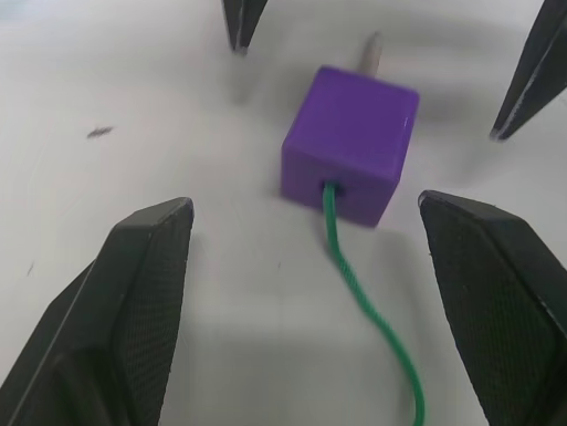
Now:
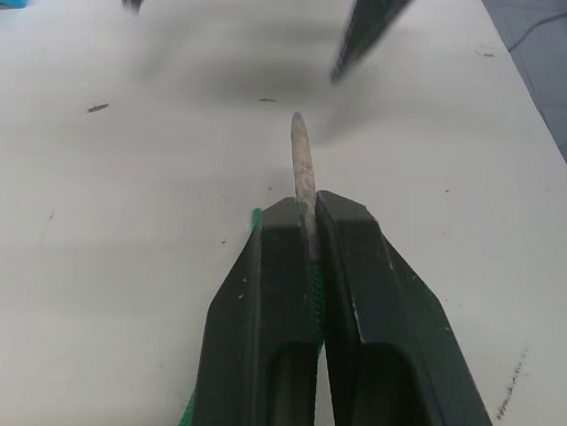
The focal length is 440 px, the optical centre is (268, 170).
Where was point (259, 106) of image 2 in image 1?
hidden
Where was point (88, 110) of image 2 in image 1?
[89, 134]
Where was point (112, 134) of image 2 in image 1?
[114, 170]
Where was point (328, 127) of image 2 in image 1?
hidden
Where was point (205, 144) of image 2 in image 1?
[218, 195]
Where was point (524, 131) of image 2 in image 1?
out of view
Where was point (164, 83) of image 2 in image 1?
[181, 108]
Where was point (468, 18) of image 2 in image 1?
hidden
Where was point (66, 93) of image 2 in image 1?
[70, 110]
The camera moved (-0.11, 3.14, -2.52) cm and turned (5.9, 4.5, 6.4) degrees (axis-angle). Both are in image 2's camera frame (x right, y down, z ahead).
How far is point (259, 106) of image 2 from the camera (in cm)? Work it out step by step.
Match in image 1: hidden, so can't triangulate
Depth ≈ 16.0 cm
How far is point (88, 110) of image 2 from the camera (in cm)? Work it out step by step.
Match in image 1: (89, 134)
Lens distortion: small
Without the rotation = (89, 134) rotated by (-5.9, -4.5, -6.4) degrees = (47, 202)
Parallax in y = 202 - 110 = 92 px
Pixels from centre = 202 - 170 = 32 px
Depth = (focal length * move down - pixels from centre * move ahead) / parallax = (440 * 3.14 - 32 * (-2.52)) / 92 = (1381.6 - (-80.64)) / 92 = 1462.24 / 92 = 15.9 cm
